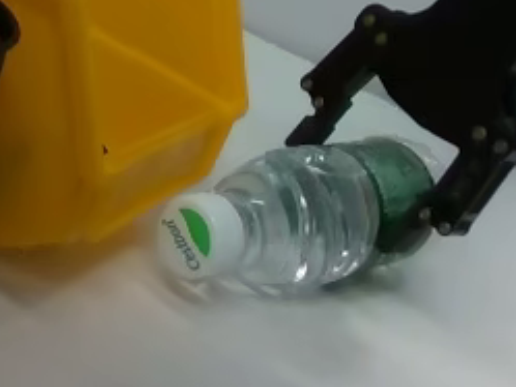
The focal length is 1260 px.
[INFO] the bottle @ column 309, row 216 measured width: 6.0 centimetres
